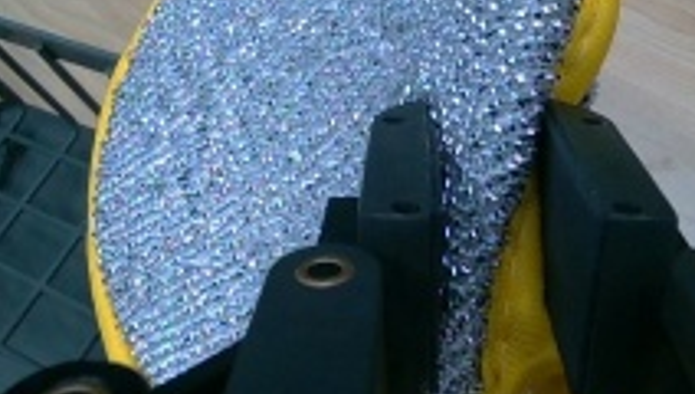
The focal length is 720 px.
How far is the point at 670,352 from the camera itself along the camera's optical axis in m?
0.072

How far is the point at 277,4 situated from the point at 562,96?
61 millimetres

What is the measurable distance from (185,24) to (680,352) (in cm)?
12.1

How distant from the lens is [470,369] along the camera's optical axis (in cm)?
9.1

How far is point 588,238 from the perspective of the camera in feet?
0.243

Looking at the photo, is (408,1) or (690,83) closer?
(408,1)

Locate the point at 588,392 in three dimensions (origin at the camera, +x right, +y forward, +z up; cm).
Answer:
(2.7, 7.9, -2.2)

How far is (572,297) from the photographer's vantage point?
0.264 feet

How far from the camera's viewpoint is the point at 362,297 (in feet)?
0.223

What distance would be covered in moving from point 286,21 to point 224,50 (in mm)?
16

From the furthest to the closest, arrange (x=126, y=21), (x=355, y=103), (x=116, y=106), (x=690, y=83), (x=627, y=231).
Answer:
(x=126, y=21)
(x=690, y=83)
(x=116, y=106)
(x=355, y=103)
(x=627, y=231)

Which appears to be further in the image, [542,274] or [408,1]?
[408,1]

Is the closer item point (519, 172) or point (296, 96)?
point (519, 172)

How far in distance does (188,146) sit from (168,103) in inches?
0.59

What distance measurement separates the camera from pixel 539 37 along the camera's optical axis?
0.308 feet

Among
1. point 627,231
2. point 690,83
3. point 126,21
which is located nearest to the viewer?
point 627,231

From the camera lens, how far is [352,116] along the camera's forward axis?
0.368 feet

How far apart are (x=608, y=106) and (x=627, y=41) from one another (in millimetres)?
33

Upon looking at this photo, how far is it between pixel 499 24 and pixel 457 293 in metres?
0.038

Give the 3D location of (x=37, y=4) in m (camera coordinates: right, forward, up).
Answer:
(-0.154, 0.370, 0.097)

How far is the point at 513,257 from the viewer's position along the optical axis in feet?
0.300

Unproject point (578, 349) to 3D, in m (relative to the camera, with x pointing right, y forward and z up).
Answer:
(0.026, 0.078, -0.017)

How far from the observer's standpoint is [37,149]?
26.7 centimetres
